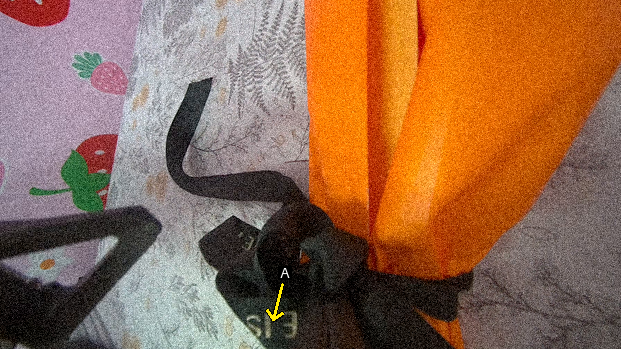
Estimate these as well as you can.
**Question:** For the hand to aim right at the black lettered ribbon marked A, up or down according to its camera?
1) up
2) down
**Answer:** 2)

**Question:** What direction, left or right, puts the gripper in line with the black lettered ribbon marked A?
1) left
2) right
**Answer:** 1)

